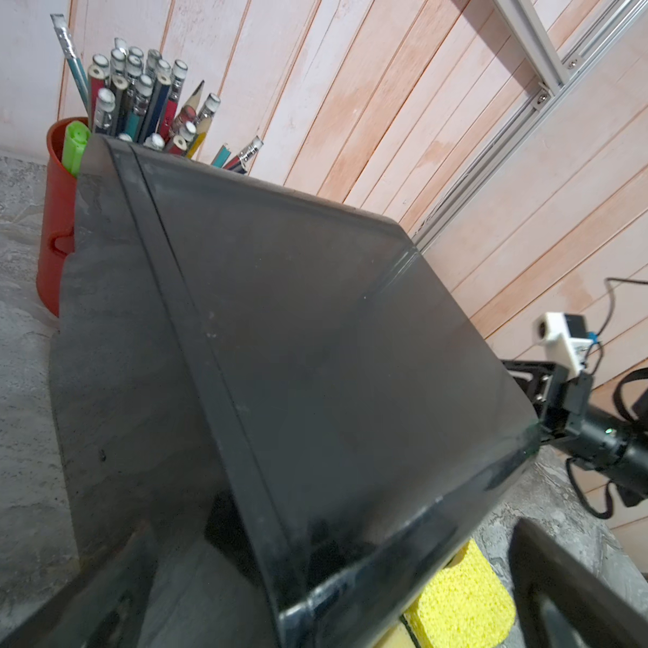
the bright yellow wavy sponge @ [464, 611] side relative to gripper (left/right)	Right
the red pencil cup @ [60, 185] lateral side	Left
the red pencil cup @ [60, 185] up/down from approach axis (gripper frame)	6.4 centimetres up
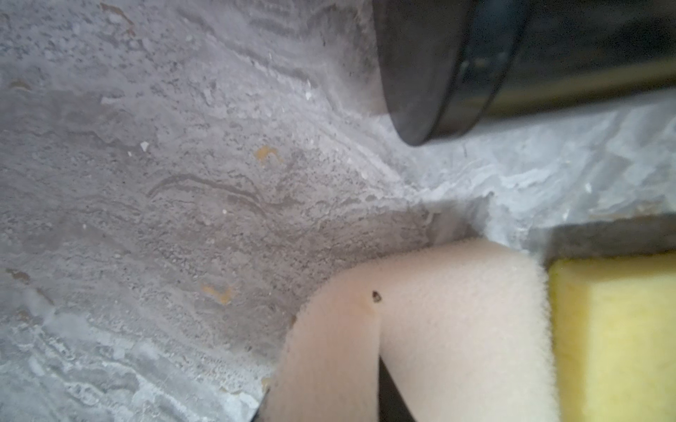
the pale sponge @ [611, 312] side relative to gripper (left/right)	Right
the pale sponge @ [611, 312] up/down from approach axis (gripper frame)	2.8 centimetres up
